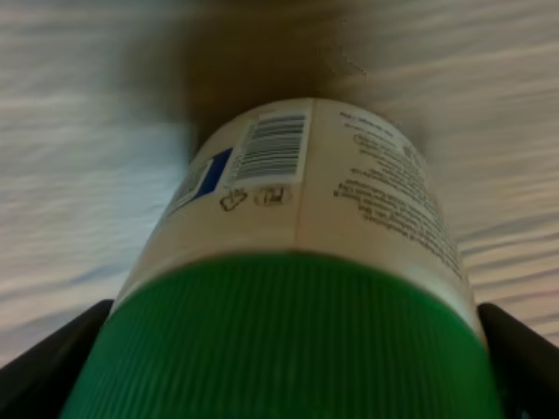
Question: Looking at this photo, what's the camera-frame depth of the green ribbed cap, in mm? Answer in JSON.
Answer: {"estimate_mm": 57}

